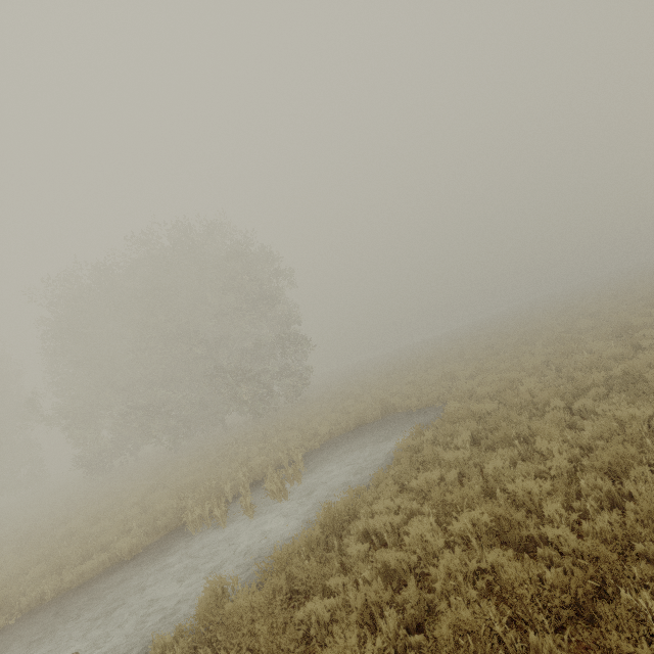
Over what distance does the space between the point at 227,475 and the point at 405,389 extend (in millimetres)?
9534

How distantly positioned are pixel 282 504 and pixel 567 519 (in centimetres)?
729

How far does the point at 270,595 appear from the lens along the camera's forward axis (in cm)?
465

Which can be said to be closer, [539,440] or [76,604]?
[539,440]

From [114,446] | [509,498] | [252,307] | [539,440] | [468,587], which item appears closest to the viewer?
[468,587]

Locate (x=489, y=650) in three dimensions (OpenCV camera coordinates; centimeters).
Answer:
(168, 333, 336)

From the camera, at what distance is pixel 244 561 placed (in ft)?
24.0

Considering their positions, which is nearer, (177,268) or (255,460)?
(255,460)

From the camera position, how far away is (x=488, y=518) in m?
4.66

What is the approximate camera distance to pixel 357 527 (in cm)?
608

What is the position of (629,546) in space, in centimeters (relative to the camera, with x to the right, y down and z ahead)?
(372, 269, 402)

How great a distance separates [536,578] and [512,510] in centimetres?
84

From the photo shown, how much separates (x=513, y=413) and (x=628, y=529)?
4501 mm

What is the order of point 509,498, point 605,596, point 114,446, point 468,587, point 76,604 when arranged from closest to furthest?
1. point 605,596
2. point 468,587
3. point 509,498
4. point 76,604
5. point 114,446

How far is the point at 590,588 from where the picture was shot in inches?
131

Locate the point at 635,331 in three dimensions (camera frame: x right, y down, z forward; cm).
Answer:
(1153, 17, 1223)

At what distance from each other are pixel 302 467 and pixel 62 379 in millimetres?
24308

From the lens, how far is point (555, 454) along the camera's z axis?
5.82 metres

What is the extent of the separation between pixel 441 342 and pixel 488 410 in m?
29.1

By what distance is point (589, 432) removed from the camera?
6.44 metres

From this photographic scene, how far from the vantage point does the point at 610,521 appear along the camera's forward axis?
4281 millimetres

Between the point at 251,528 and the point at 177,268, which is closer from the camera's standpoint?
the point at 251,528

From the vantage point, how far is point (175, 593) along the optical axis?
709cm
